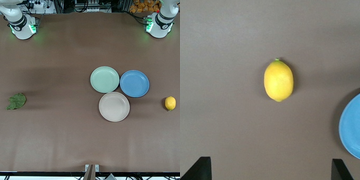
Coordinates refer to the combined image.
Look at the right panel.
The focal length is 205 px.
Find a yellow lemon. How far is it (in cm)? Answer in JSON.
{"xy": [278, 81], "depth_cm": 41.7}
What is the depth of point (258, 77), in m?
0.477
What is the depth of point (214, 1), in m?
0.434
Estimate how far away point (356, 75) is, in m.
0.463
